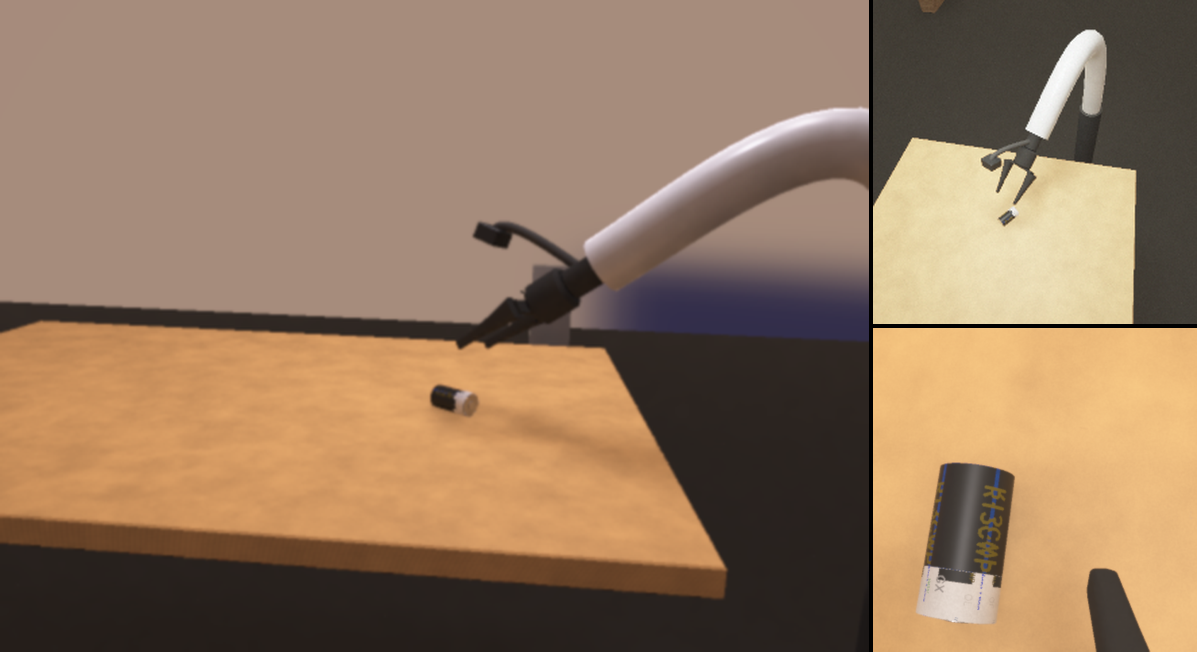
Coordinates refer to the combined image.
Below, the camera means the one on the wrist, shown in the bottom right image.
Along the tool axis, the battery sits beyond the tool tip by 0.048 m.
